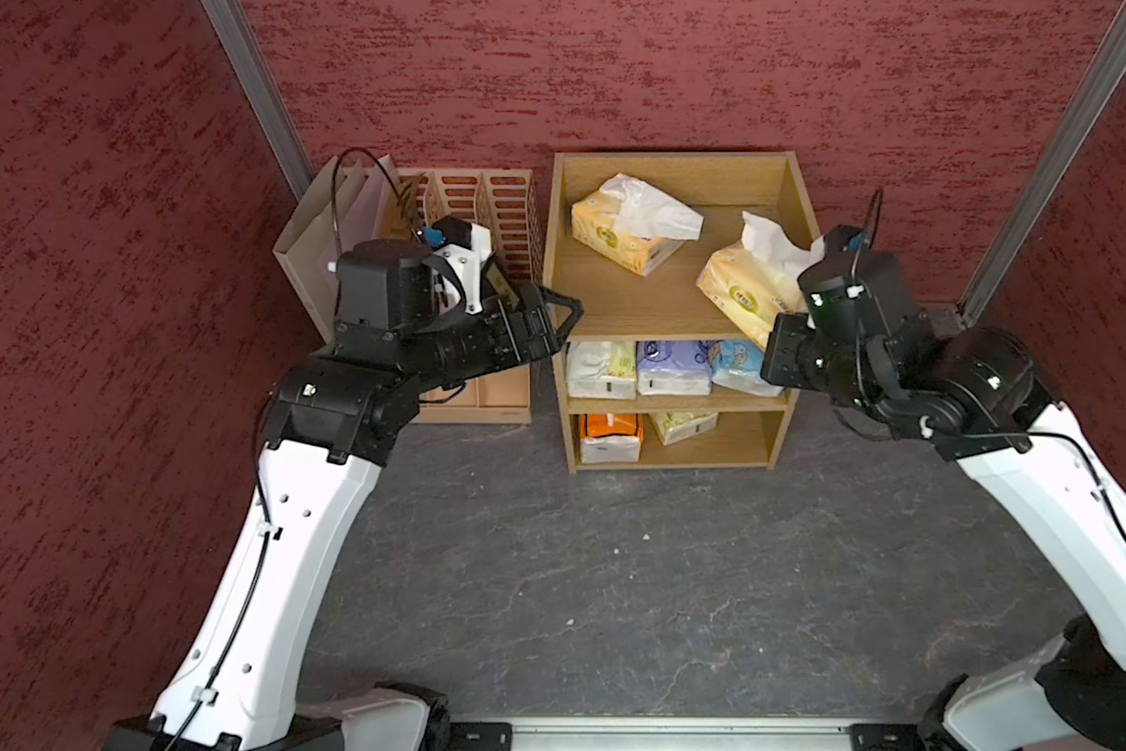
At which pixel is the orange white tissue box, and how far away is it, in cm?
(607, 439), 94.5 cm
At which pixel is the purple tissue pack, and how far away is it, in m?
(663, 368), 0.854 m
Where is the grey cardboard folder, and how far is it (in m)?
(342, 216), 0.924 m
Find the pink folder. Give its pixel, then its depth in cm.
(360, 189), 96.4 cm
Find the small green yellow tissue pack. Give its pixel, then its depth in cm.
(671, 426), 98.1 cm
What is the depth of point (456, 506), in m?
0.97
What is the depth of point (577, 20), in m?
0.86
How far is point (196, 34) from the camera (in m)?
0.81
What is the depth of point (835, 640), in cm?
85.2
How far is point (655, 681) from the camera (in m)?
0.81
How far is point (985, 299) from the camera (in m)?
1.23
